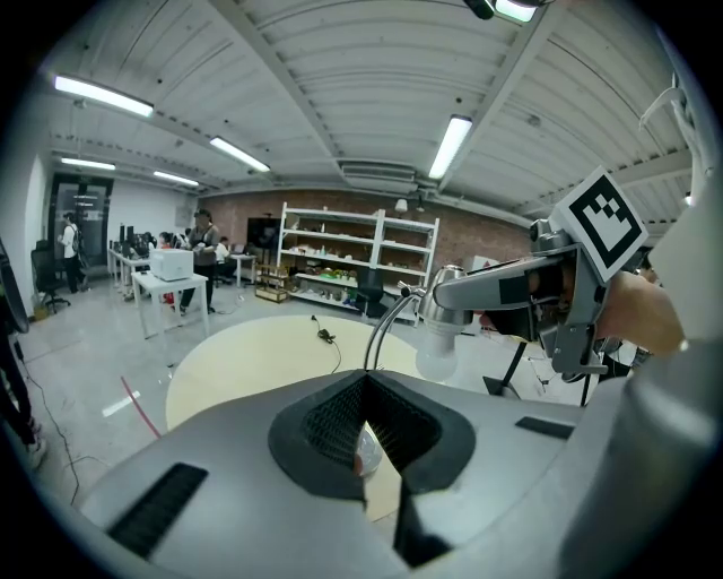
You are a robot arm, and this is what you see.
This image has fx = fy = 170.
Q: what is distance of point (238, 183) to the camera
A: 3.62 meters
Q: What's the camera's distance to point (261, 274)?
A: 3.51 meters
Q: Depth to point (327, 169), please.
A: 3.03 meters
